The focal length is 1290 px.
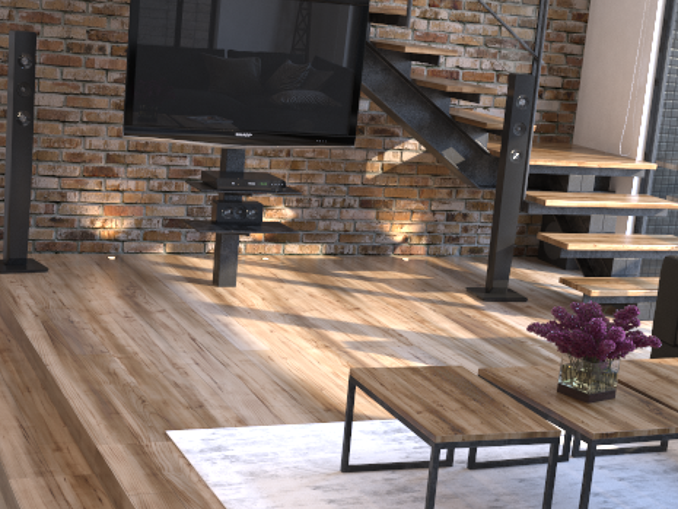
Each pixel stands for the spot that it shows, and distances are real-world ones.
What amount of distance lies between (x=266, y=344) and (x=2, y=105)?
2.23 metres

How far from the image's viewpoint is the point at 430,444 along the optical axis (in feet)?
11.7

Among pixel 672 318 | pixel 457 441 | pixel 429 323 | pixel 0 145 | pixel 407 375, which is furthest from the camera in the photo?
pixel 0 145

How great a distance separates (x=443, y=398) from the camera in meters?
3.87

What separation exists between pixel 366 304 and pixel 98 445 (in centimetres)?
256

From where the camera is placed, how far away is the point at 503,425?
3674 millimetres

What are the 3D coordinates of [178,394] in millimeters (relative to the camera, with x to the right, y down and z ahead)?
(-603, 527, 4856)

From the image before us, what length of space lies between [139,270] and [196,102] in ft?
3.58

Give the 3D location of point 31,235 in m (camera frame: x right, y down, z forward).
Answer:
(-1.67, -0.10, 7.08)

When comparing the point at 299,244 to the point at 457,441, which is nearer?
the point at 457,441

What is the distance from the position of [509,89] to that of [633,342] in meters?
3.09

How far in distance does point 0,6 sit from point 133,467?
3.50m

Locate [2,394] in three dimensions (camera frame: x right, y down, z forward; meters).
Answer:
(-1.30, 0.54, 4.99)

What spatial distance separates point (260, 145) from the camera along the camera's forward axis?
647cm

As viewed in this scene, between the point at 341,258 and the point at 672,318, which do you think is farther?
the point at 341,258

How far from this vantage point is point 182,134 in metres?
6.31

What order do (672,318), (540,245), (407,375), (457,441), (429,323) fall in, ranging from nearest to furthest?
(457,441) → (407,375) → (672,318) → (429,323) → (540,245)

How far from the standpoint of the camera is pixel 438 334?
20.0 feet

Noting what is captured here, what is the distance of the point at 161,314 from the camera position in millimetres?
6027

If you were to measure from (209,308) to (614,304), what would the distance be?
2.29 metres

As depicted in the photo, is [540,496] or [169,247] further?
[169,247]

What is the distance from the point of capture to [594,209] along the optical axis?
7143 mm

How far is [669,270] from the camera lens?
212 inches
